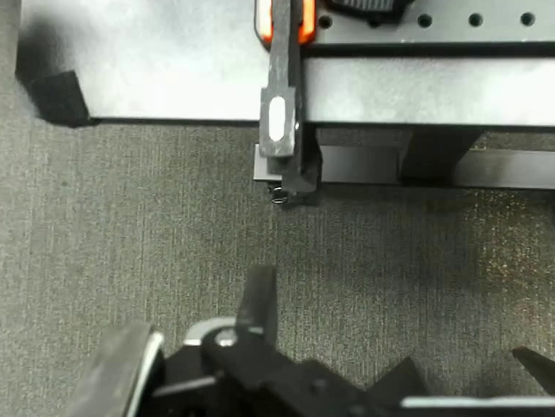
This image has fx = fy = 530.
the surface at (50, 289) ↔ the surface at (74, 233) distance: 4.9 in
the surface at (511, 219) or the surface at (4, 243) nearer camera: The surface at (511, 219)
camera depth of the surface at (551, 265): 38.0 in
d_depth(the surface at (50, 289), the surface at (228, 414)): 40.8 in
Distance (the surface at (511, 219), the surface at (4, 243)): 41.0 in
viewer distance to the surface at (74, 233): 45.5 in
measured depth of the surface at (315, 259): 41.6 in
